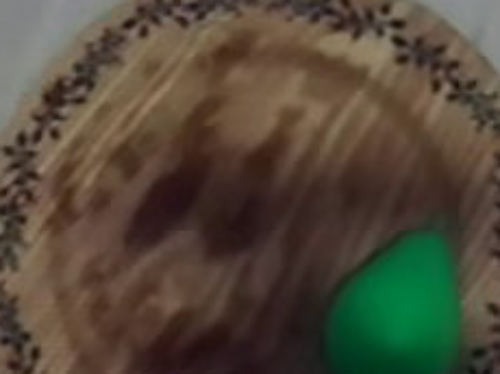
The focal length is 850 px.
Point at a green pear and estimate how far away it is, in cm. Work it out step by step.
Pixel: (392, 325)
Edge pixels: (329, 314), (459, 314)
Span in the image = 459 - 329 = 130 px
True span: about 5.8 cm
Depth = focal length * true span / span in the image = 850 * 5.8 / 130 = 37.9 cm
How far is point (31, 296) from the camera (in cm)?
41.4
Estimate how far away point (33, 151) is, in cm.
42.4
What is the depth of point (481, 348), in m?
0.40
